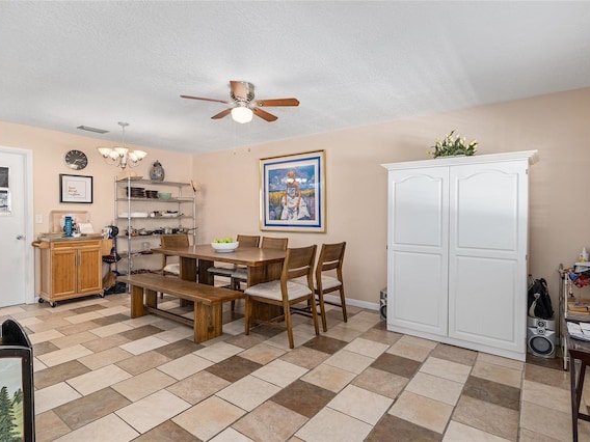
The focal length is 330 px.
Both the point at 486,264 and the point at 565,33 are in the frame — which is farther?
the point at 486,264

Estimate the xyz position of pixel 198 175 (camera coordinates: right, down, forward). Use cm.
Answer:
(-188, -89, 655)

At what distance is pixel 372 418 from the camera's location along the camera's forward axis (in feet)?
6.61

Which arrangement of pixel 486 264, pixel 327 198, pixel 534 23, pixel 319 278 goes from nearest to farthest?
pixel 534 23
pixel 486 264
pixel 319 278
pixel 327 198

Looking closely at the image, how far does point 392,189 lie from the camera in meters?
3.43

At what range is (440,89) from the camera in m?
3.10

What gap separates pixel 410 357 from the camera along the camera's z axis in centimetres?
287

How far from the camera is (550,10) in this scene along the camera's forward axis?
6.20 feet

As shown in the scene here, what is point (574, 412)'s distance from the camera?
1.69m

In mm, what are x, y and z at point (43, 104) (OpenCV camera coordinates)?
(-2707, -1258, 3618)

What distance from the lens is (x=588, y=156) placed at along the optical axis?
2969 millimetres

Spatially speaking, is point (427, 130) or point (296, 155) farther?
point (296, 155)

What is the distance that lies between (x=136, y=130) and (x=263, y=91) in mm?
2424

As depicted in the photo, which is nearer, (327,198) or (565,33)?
(565,33)

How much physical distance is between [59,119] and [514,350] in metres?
5.54

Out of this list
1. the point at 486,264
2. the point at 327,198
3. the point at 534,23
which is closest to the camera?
the point at 534,23

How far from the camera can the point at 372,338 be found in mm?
3296

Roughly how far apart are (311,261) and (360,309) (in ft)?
4.44

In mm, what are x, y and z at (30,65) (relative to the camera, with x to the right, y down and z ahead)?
(-2106, -1239, 2684)

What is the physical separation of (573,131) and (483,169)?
3.29ft

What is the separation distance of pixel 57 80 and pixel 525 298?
447 centimetres

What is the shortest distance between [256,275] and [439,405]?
6.71 ft

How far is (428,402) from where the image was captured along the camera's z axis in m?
2.20
